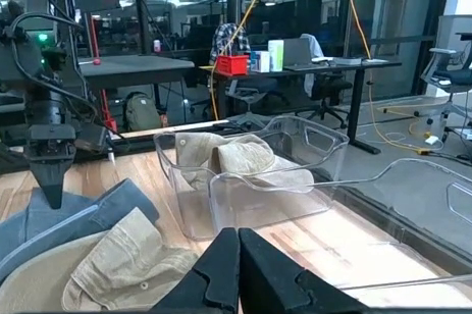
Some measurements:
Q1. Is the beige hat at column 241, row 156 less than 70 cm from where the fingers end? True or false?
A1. True

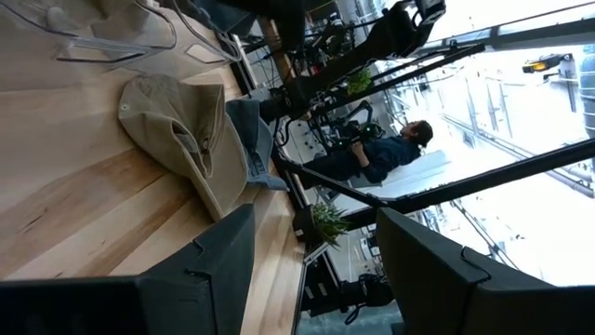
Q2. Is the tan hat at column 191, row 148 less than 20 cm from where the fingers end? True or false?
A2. False

